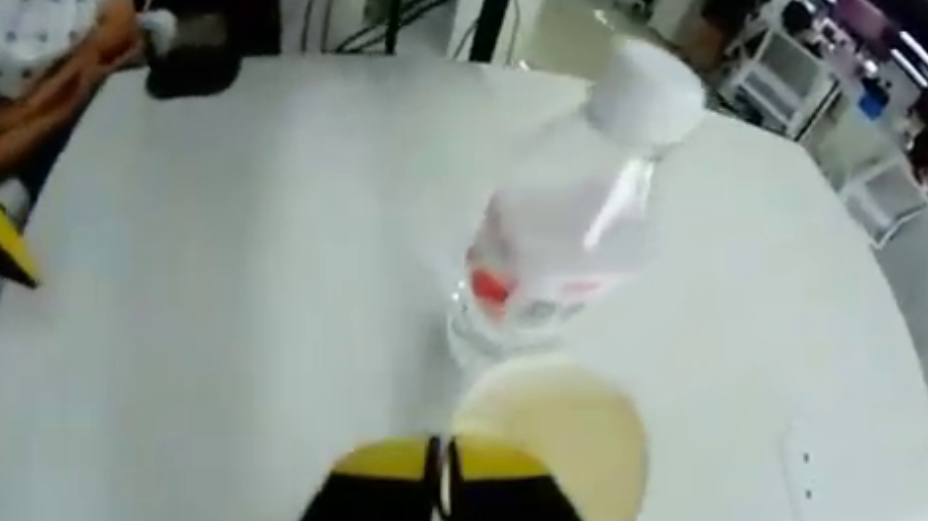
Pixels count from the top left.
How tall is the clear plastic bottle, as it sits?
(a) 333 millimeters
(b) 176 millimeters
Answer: (b)
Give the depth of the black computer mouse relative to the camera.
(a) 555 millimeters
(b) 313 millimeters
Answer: (b)
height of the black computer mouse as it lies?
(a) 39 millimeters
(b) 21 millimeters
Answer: (b)
